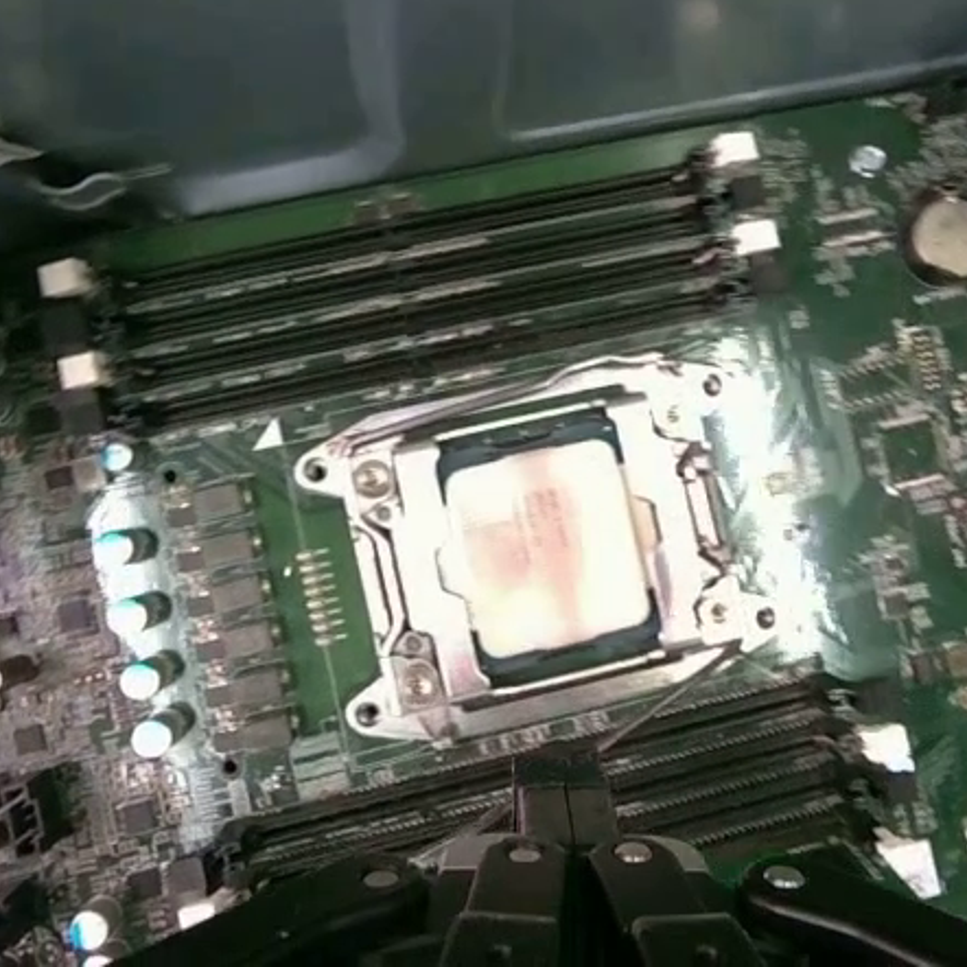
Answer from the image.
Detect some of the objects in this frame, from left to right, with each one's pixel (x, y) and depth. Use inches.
cylindrical capacitor: [97, 922], 7.1 in
cylindrical capacitor: [112, 550], 7.3 in
cylindrical capacitor: [130, 615], 7.2 in
cylindrical capacitor: [143, 679], 7.2 in
cylindrical capacitor: [162, 729], 7.2 in
black memory slot: [202, 313], 7.7 in
black memory slot: [329, 331], 7.8 in
black memory slot: [416, 226], 7.9 in
black memory slot: [657, 309], 8.0 in

